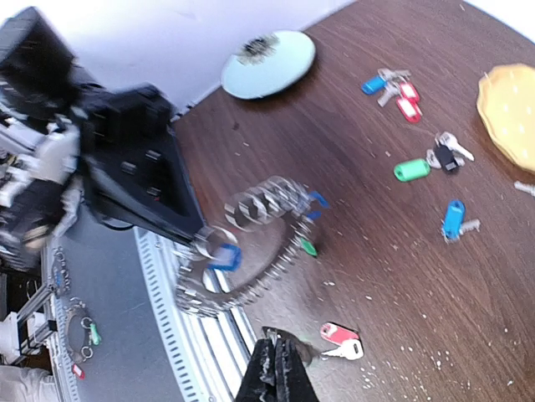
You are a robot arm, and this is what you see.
What horizontal direction, left or right, takes the green-tagged key at (313, 253) to the blue-tagged key at (454, 218) in this picture?
A) right
B) left
Answer:
A) right
Which way should the gripper move sideways to get away from the red-tagged key at (410, 109), left or right?
A) left
B) right
Answer:
A) left
Moving the red-tagged key at (410, 109) toward the blue-tagged key at (454, 218): up or down, as seen in the picture?
A) up
B) down
Answer:
B) down
For the green-tagged key at (313, 253) to reach the red-tagged key at (410, 109), which vertical direction in the image does it need to move?
A) down
B) up
Answer:
B) up
